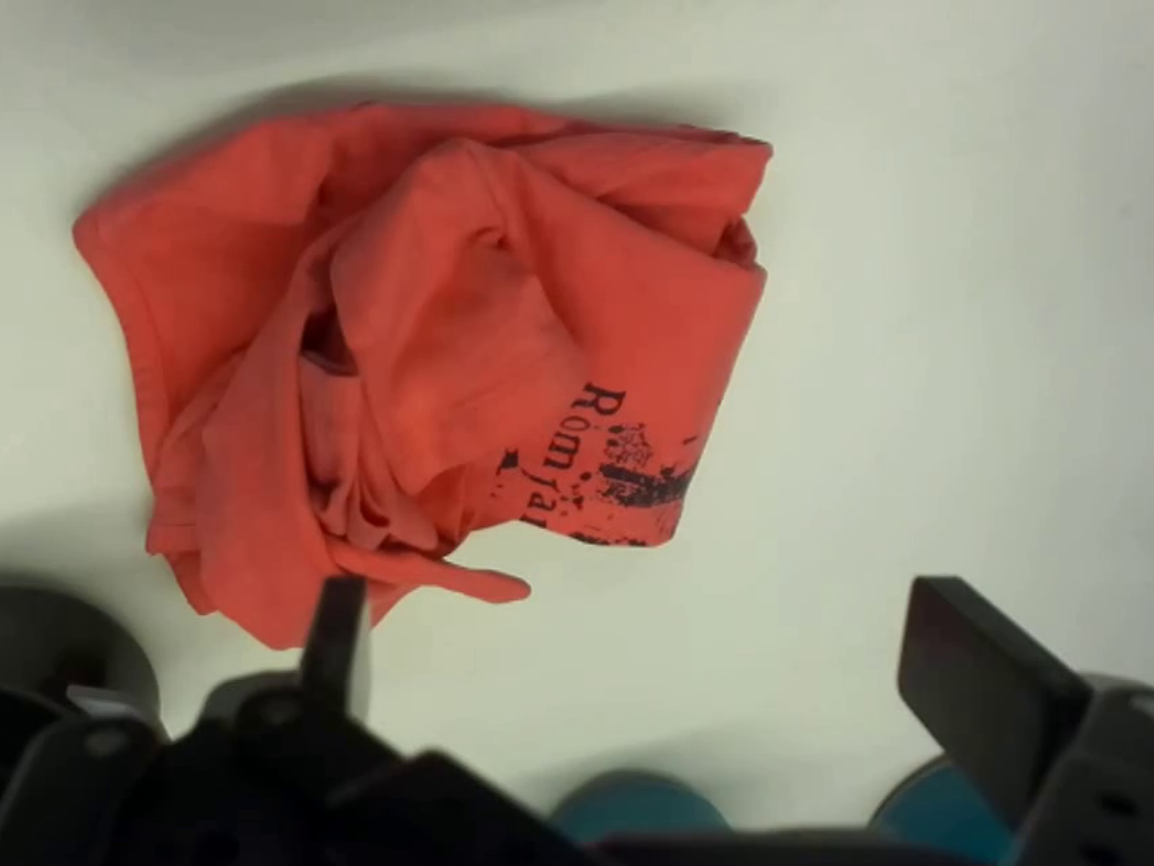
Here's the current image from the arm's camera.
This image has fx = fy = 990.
Give me the range from the camera to the cloth.
1. 327 millimeters 2. 628 millimeters 3. 1207 millimeters
Answer: 1
Would you mind estimating how wide the cloth is?
1. 235 millimeters 2. 339 millimeters
Answer: 1
